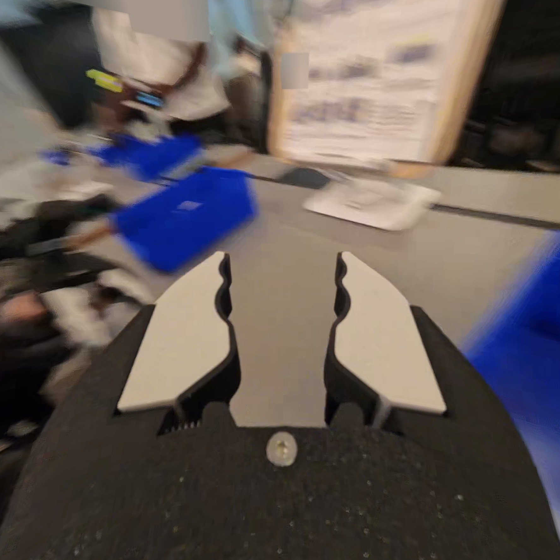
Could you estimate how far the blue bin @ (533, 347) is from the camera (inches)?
Looks like 9.9 in.
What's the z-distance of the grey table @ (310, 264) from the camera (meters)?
0.445 m from the camera.
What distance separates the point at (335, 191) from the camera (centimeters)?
I'd say 61.3 cm.
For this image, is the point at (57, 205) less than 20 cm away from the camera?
nope
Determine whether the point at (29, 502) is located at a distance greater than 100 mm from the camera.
nope
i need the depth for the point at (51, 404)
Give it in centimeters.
Its depth is about 51.4 cm.
